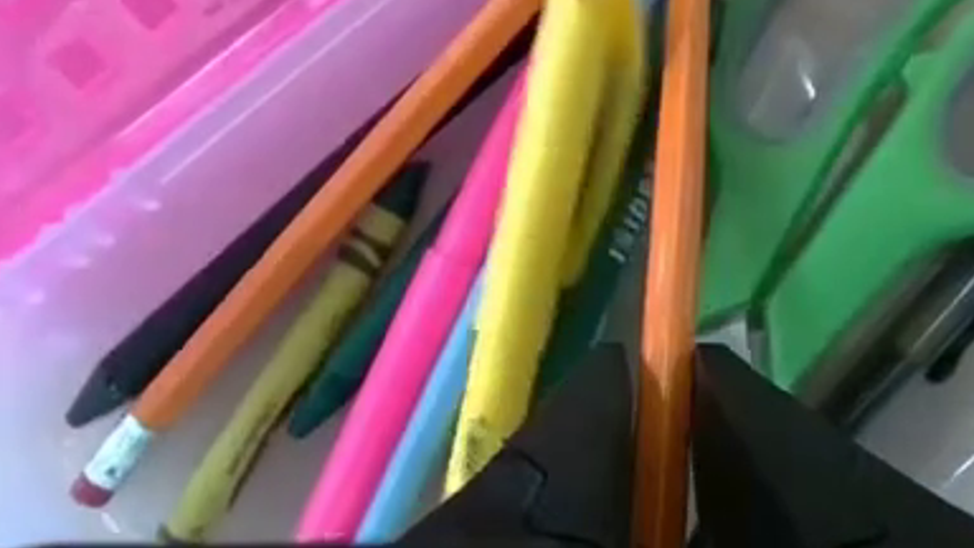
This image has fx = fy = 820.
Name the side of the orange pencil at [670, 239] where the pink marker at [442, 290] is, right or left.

left

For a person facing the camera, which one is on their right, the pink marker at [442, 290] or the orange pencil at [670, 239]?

the pink marker

